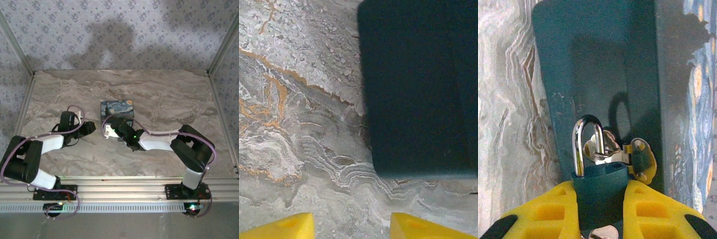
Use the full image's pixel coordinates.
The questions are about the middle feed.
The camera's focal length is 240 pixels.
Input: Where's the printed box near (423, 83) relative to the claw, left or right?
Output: right
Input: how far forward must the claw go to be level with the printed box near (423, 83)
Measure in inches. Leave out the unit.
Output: 2.0
